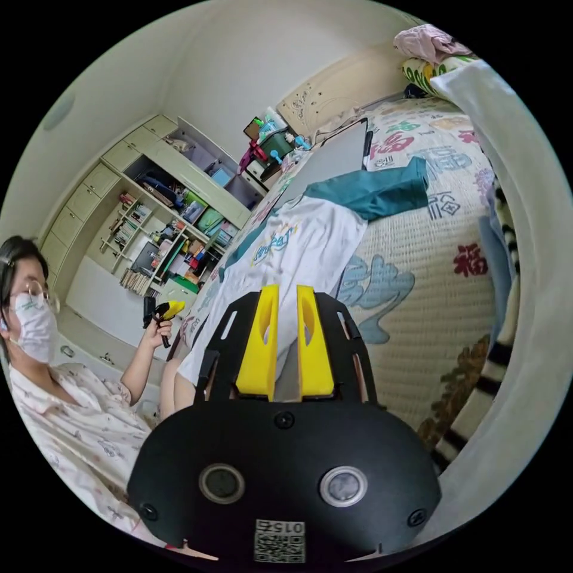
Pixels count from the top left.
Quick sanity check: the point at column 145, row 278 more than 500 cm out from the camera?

no

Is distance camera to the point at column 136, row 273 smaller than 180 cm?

no

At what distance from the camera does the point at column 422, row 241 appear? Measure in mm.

235

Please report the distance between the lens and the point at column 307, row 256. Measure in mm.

415

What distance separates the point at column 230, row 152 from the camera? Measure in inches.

102

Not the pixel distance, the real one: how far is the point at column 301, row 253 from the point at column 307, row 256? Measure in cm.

3

